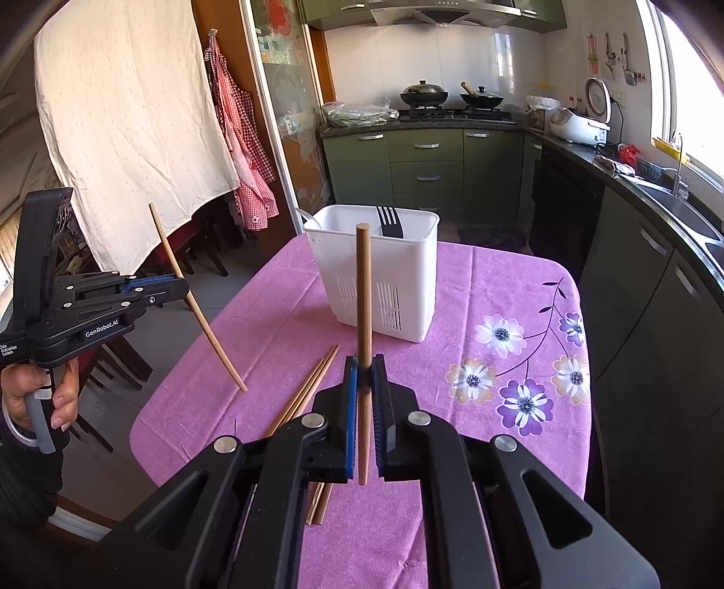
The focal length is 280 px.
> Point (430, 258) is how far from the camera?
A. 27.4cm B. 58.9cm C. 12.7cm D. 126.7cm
A
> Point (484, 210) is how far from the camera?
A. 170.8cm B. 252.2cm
A
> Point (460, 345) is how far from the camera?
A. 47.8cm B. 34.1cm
B
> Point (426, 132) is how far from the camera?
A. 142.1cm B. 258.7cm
A
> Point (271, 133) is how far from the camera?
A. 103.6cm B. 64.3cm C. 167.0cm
A
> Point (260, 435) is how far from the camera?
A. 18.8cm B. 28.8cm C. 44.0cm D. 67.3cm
B
